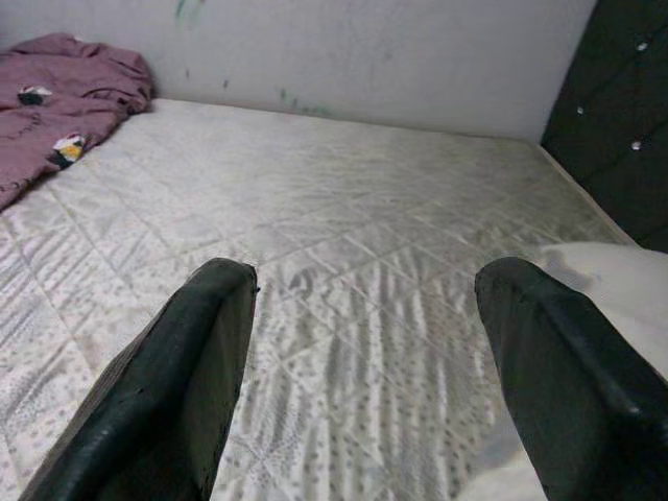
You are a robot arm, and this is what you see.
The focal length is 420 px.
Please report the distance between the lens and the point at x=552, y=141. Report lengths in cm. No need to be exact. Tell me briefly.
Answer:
Maybe 125 centimeters.
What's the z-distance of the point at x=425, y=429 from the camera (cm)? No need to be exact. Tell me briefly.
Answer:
It's roughly 50 centimeters from the lens.
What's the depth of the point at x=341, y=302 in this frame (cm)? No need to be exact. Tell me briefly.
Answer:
67 centimeters, roughly.
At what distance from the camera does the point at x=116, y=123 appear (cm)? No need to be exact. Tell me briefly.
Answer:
Roughly 110 centimeters.
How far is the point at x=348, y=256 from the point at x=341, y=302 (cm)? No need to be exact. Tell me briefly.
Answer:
~12 centimeters
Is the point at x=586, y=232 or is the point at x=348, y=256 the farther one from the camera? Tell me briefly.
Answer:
the point at x=586, y=232
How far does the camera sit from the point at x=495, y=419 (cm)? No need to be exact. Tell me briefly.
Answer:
Depth: 53 centimeters.
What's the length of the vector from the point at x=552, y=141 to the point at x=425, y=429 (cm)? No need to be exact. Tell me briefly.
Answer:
Approximately 106 centimeters.
